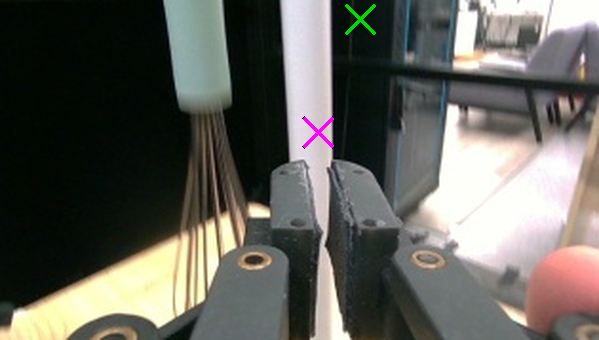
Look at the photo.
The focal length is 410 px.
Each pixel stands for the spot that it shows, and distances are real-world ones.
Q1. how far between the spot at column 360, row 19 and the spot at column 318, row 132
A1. roughly 52.0 inches

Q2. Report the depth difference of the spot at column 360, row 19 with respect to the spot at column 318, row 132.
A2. roughly 47.8 inches

